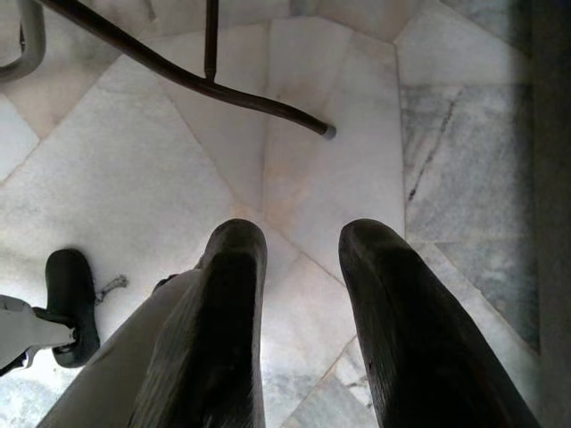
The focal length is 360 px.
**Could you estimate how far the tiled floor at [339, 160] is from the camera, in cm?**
63.5 cm

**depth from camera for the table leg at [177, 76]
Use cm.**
41.8 cm

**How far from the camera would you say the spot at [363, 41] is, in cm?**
64.3 cm

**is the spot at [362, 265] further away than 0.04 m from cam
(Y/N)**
Y

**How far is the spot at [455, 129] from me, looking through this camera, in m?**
0.650 m

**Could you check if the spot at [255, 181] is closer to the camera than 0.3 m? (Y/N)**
N

